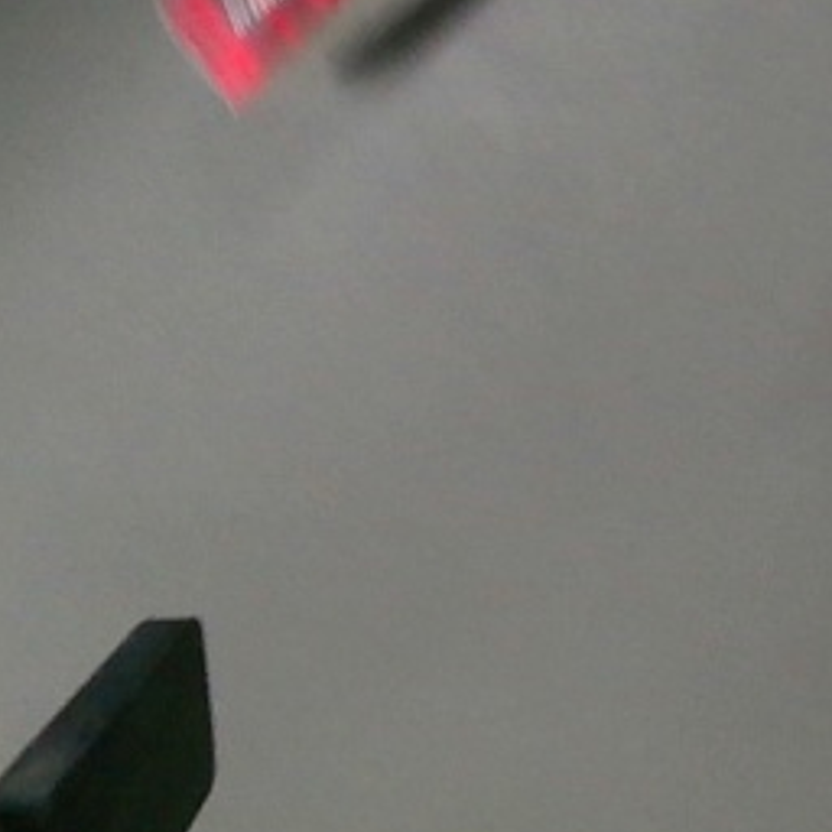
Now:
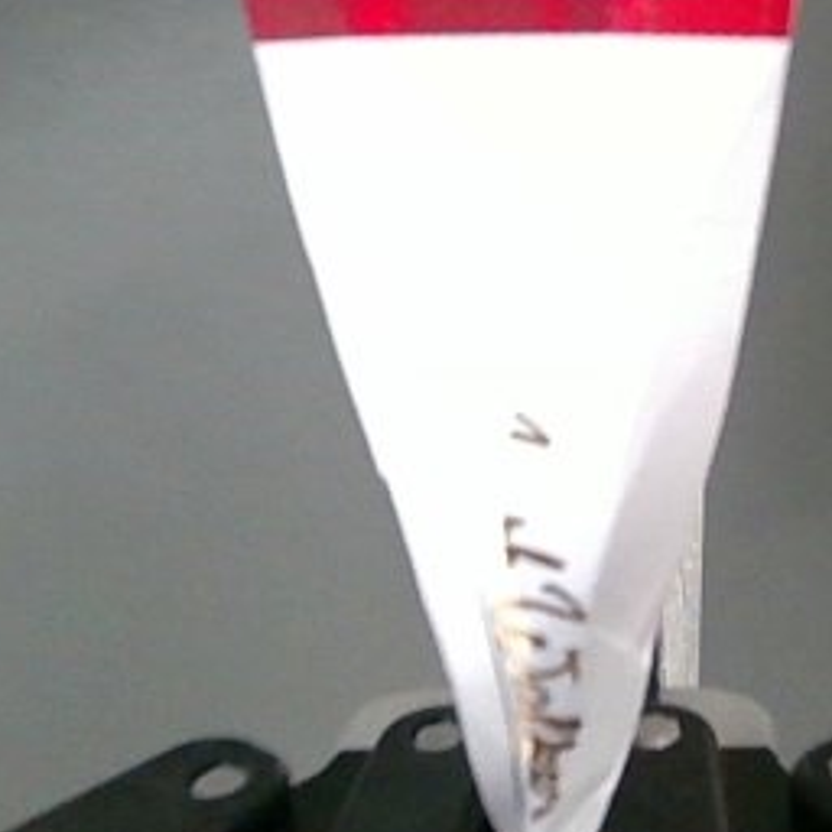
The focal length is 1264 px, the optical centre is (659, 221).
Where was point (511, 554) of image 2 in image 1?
moved
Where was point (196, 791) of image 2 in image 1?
on the gripper
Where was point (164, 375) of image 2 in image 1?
[525, 6]
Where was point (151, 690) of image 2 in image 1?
[560, 311]
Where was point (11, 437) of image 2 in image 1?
[409, 91]
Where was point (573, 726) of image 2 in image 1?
moved
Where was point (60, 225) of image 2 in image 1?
out of view
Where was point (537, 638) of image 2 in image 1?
moved
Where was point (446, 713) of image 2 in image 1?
on the gripper
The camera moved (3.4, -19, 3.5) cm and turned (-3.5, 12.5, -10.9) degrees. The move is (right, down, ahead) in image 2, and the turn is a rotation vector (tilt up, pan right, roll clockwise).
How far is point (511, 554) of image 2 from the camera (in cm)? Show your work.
Match in image 1: it moved, so can't triangulate
Depth ≈ 10.1 cm
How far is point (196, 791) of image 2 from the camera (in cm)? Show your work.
Match in image 1: it moves with the camera, so can't triangulate
Depth ≈ 10.6 cm
